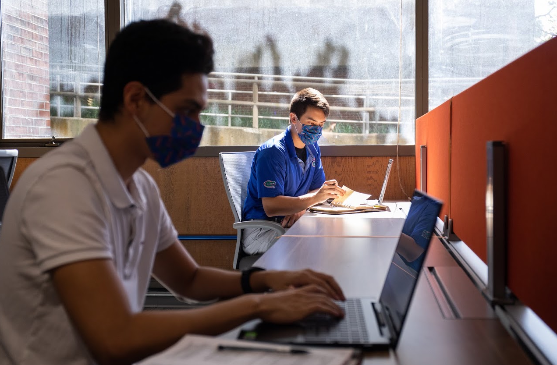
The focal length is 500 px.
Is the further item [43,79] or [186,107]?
[43,79]

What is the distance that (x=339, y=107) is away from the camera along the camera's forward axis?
3526 mm

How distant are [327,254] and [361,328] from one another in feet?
2.49

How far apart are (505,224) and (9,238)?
1.03 metres

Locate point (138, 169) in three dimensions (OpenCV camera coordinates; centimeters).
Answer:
(-31, -3, 110)

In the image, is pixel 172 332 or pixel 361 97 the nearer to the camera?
pixel 172 332

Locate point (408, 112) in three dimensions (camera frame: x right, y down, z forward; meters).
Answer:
(0.90, -0.48, 3.44)

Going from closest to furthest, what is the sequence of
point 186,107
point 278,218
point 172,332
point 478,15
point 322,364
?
1. point 322,364
2. point 172,332
3. point 186,107
4. point 278,218
5. point 478,15

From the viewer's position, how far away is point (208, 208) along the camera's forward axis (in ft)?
11.5

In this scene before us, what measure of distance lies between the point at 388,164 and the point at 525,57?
2.04 meters

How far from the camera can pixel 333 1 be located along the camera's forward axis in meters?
3.51

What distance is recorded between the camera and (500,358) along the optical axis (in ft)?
2.71

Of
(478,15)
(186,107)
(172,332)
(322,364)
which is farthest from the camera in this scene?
(478,15)

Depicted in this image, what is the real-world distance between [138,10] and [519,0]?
8.63 ft

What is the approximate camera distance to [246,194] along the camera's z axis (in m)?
2.92

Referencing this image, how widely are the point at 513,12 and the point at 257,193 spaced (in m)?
2.09

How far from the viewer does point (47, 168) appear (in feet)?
2.83

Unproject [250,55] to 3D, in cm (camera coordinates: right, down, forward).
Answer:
(-20, -91, 358)

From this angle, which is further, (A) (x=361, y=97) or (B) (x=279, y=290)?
(A) (x=361, y=97)

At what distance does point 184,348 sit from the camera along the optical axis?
75cm

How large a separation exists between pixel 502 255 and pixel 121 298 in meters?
0.84

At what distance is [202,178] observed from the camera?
3512 millimetres

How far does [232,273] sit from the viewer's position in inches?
49.1
